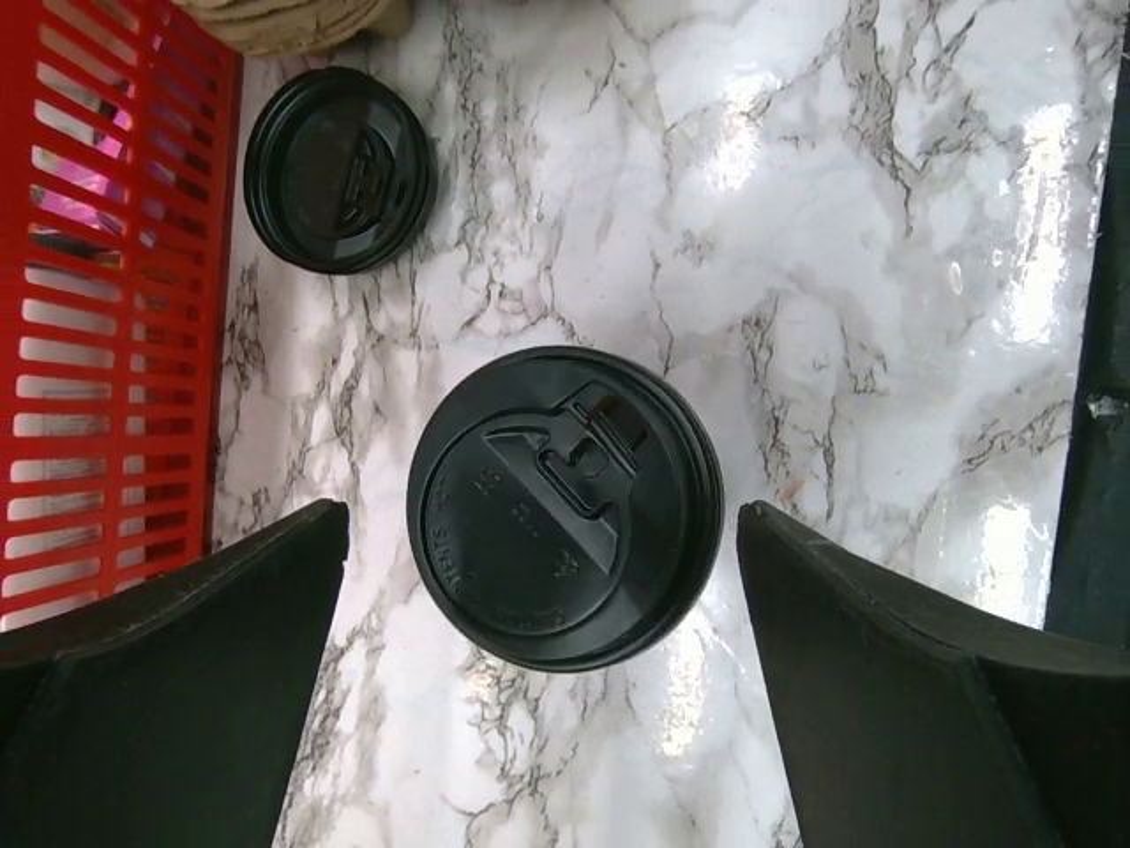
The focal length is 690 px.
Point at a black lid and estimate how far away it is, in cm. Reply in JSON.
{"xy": [567, 477], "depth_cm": 17.9}
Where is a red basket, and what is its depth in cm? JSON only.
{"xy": [119, 98], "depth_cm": 29.8}
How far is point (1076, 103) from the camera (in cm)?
24.5
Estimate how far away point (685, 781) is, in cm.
28.4
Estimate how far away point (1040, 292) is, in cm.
24.7
